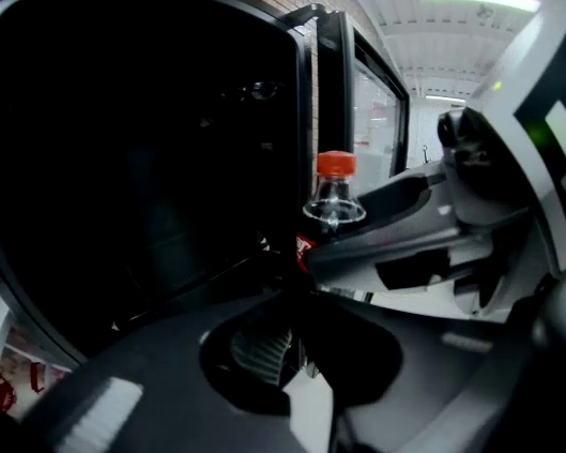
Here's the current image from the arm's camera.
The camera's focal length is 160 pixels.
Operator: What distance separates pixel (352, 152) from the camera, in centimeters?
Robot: 17.4 centimeters
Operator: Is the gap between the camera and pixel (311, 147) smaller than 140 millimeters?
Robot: No
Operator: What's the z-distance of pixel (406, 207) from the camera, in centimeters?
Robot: 11.1 centimeters
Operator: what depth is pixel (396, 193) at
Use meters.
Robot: 0.115 meters
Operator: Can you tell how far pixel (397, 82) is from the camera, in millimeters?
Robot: 227 millimeters
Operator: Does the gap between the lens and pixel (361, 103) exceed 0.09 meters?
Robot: Yes
